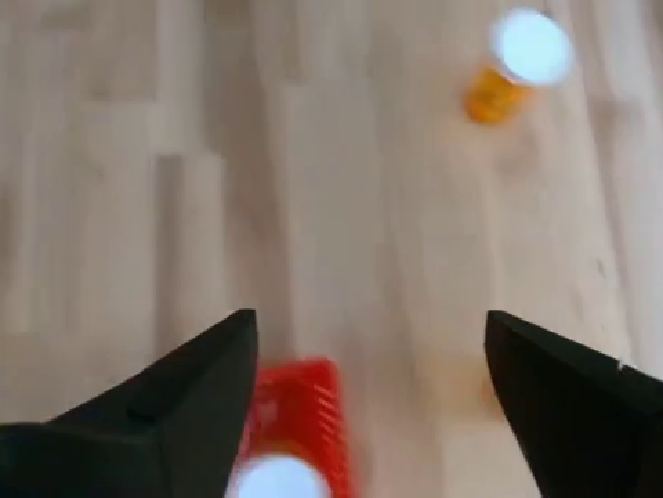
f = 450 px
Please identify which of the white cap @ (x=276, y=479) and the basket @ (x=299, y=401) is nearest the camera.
the white cap
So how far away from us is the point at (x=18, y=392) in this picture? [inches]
10.5 inches
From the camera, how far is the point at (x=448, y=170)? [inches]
12.1 inches
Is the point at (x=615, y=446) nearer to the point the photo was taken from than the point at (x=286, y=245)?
yes
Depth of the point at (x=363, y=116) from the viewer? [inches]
12.2 inches
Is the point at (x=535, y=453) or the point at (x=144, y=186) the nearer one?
the point at (x=535, y=453)
